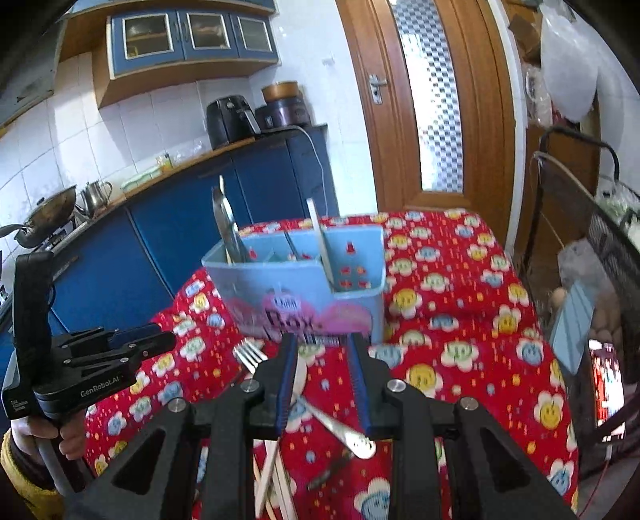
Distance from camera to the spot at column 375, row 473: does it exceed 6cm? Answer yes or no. yes
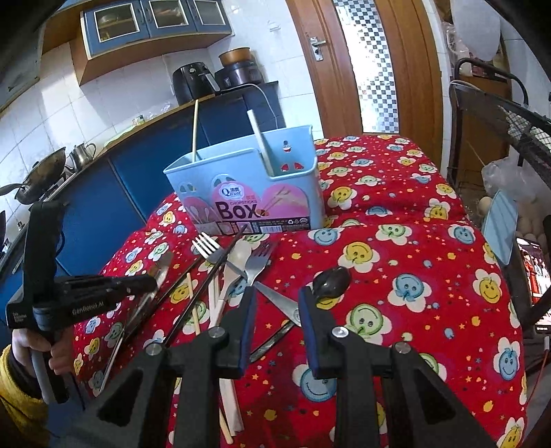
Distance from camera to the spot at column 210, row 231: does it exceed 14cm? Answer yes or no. yes
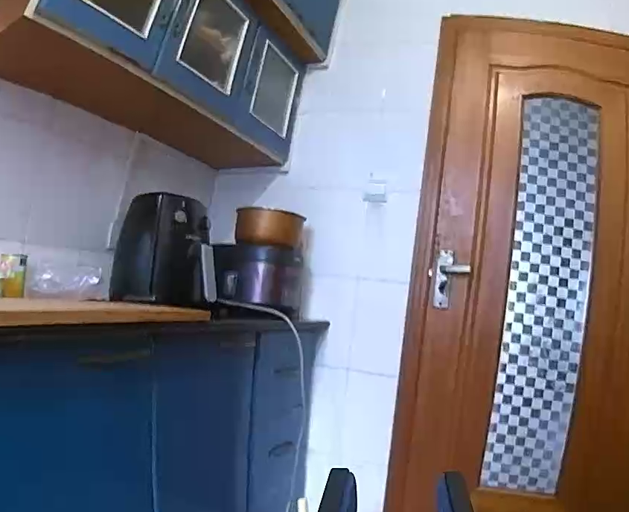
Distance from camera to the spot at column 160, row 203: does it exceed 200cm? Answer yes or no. no
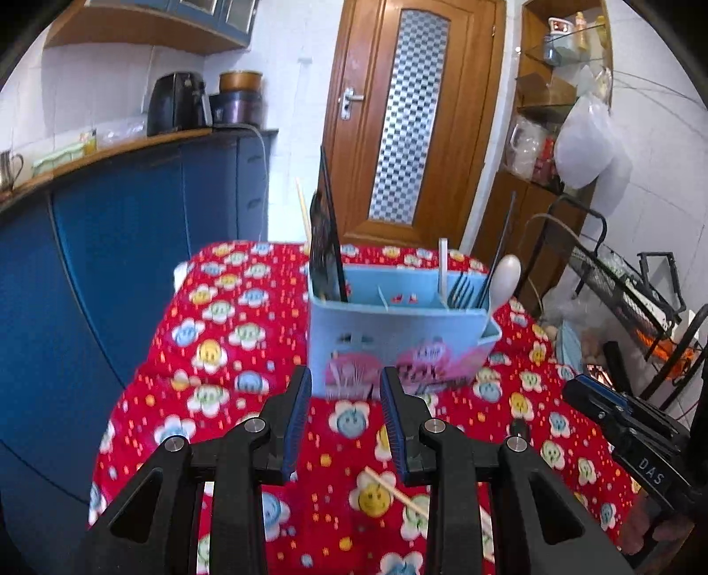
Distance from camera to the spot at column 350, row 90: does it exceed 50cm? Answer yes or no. yes
